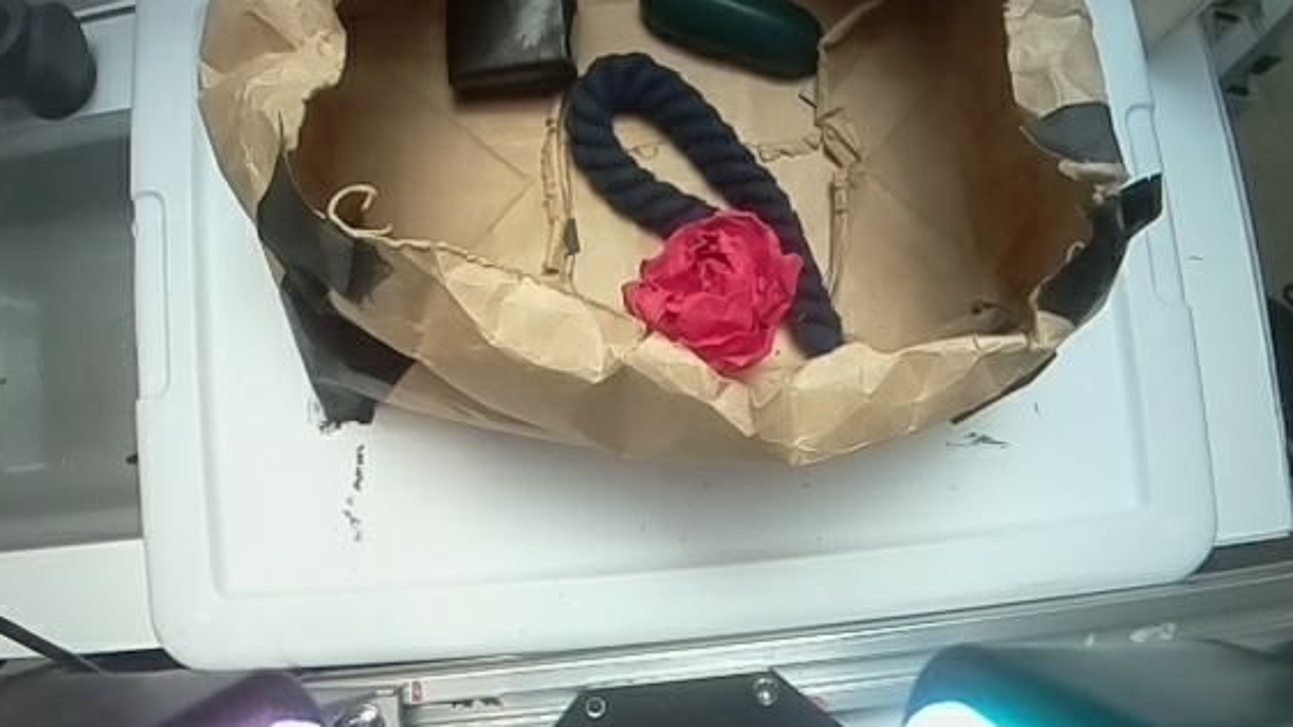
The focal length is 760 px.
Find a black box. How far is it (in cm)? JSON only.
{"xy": [511, 24], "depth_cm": 26.8}
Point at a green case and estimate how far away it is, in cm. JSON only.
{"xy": [728, 19], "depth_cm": 27.4}
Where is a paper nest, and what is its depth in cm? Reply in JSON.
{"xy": [475, 325], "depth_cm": 17.0}
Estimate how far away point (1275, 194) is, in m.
0.281
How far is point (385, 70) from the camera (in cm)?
28.4
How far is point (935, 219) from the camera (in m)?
0.277
